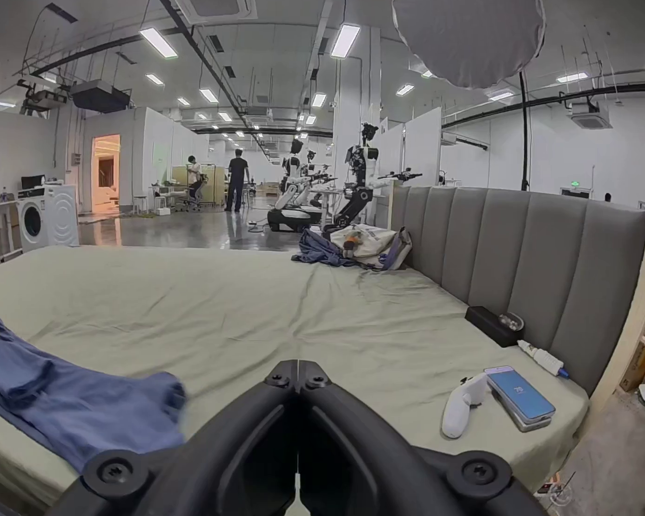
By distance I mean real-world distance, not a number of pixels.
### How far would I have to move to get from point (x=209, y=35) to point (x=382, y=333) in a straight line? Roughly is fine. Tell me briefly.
Straight line: 7.5m.

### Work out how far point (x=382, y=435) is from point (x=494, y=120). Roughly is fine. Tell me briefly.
9.5m or so.

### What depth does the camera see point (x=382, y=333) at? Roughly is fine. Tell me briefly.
That's 0.6m.

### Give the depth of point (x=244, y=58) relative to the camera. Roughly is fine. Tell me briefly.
Its depth is about 5.6m.

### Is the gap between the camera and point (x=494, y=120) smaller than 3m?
No

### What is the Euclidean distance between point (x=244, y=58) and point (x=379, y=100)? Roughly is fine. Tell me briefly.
~3.8m

